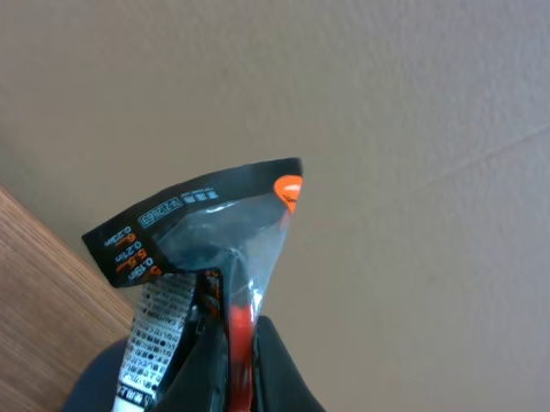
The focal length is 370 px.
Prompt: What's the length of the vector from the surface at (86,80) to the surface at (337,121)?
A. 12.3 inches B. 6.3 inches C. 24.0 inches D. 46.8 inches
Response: B. 6.3 inches

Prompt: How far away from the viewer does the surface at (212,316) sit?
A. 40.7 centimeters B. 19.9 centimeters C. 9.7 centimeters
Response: C. 9.7 centimeters

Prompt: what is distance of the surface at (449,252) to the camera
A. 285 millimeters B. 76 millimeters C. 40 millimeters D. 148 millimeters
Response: A. 285 millimeters

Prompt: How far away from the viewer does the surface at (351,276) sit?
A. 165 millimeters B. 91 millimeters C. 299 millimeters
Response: C. 299 millimeters

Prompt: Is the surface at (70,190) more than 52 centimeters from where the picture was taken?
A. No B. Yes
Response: A. No

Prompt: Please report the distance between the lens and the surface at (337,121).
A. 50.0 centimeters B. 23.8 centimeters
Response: B. 23.8 centimeters

